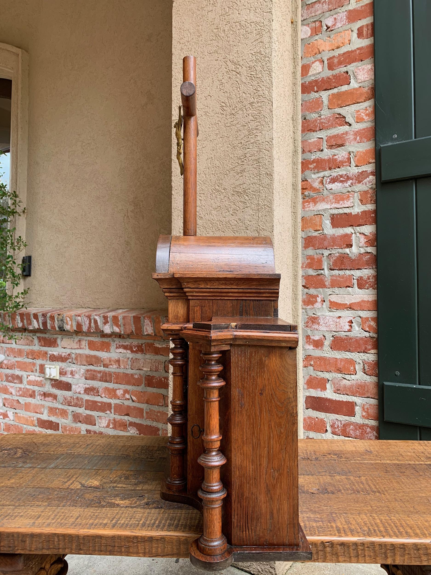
Edge to edge, the oak wood panel near (262,447) spans 14.1 cm.
End to end, the oak wood panel near (262,447) spans about 38.2 cm.
To fit around the turned wooden column near (211,458), the fingers should spread 5.2 cm.
The estimated length of the antique oak cabinet near (229,384) is 98.2 cm.
A straight line from the turned wooden column near (211,458) to the oak wood panel near (262,447) would be 10.4 cm long.
The physical length of the turned wooden column near (211,458) comes to roughly 38.5 cm.
